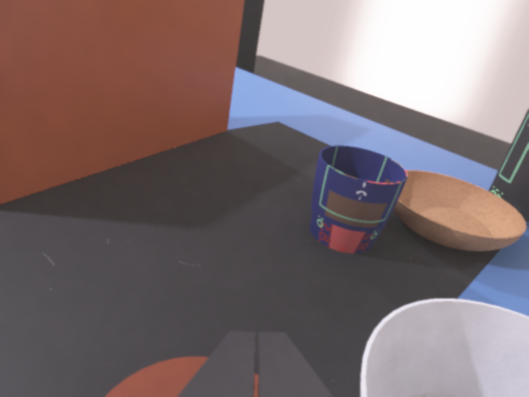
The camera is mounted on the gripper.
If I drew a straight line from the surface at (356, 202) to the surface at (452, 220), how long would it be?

approx. 12.9 cm

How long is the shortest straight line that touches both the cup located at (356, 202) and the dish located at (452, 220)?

approx. 1.8 cm

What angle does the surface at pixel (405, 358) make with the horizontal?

approx. 72 deg

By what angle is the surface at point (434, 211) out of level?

approx. 0 deg

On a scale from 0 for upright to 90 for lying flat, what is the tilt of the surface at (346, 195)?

approx. 4 deg

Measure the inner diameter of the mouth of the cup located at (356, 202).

approx. 5.5 cm

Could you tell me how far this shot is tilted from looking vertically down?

approx. 62 deg

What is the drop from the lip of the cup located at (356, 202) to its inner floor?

approx. 5.3 cm

